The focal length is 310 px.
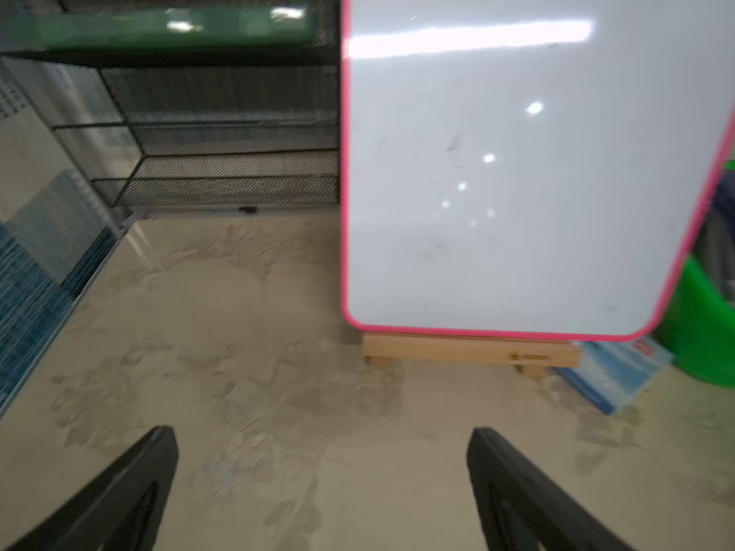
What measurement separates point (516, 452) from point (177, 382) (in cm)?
34.5

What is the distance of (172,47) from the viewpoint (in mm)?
244

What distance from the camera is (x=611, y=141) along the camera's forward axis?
236 mm

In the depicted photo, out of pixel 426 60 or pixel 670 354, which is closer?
pixel 426 60

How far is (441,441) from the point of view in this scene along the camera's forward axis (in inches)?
11.80

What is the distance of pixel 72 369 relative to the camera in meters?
0.318

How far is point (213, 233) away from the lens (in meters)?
0.477

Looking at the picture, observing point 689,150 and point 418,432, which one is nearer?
point 689,150

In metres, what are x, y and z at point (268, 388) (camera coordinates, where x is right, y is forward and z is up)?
(-0.108, 0.320, -0.113)

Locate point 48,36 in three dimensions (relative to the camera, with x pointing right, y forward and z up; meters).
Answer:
(-0.290, 0.237, 0.204)

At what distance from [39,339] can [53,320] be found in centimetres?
2.9

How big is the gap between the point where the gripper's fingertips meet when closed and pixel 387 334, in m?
0.213

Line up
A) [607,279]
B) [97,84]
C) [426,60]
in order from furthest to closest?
[97,84] > [607,279] > [426,60]

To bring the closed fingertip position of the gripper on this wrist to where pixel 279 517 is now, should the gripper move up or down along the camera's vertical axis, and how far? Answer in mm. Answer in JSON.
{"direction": "down", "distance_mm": 140}

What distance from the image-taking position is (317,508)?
0.259 m

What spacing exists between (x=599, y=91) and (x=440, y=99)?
0.333 feet

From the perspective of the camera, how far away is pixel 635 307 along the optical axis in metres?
0.291

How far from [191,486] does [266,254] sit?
28.2 cm

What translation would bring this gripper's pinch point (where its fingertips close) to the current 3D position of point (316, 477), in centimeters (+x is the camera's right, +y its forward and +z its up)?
(-3.3, 17.8, -11.9)

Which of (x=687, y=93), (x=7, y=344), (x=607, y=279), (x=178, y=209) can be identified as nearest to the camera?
(x=687, y=93)

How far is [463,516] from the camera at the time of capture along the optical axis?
0.265m

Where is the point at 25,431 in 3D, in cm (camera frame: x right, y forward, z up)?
(-35.2, 27.5, -15.1)

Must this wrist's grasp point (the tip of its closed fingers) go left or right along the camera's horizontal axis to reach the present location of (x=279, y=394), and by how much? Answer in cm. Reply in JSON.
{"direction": "left", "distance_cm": 8.2}

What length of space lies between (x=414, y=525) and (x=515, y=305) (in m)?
0.190

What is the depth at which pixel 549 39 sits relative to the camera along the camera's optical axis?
0.681ft

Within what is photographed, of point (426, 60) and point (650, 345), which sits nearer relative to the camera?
point (426, 60)

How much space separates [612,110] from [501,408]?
245 mm
